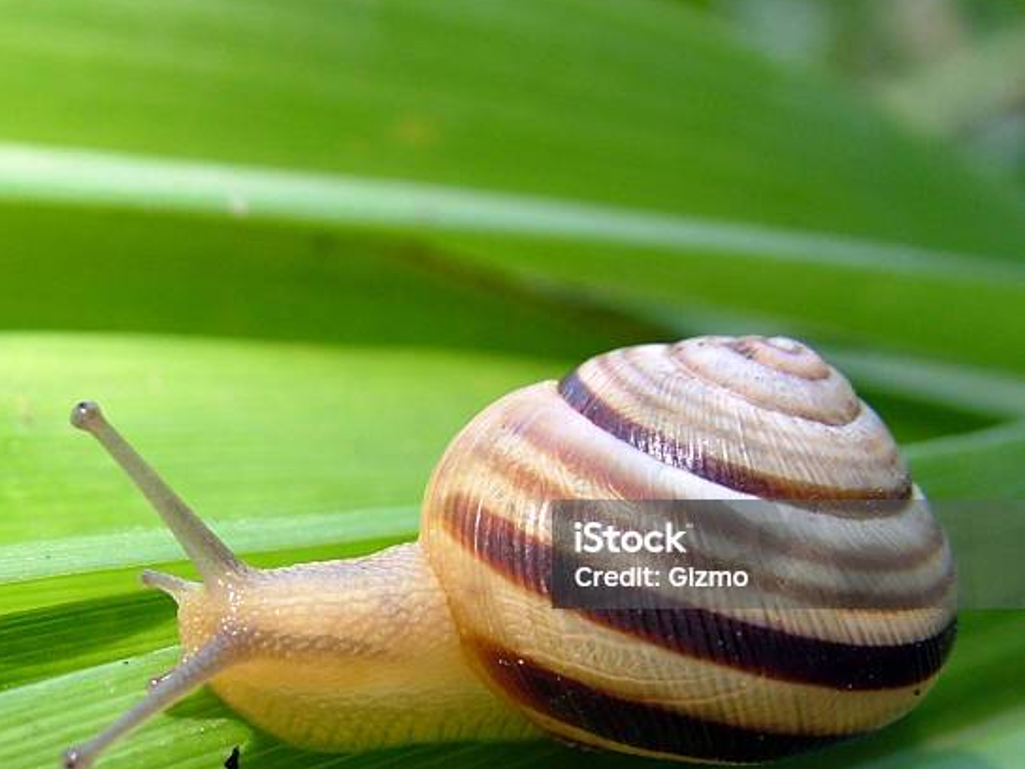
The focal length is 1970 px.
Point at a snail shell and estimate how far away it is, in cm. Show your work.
Position in the image: (688, 647)
Opposite edges: (428, 492), (952, 613)
Apparent size = sqrt((952 - 428)^2 + (613 - 492)^2) = 538 px
True size ≈ 2.1 cm
Depth = focal length * true size / apparent size = 1970 * 2.1 / 538 = 7.7 cm
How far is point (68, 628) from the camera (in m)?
0.075
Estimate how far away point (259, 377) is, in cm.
9.4
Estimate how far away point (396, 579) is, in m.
0.081
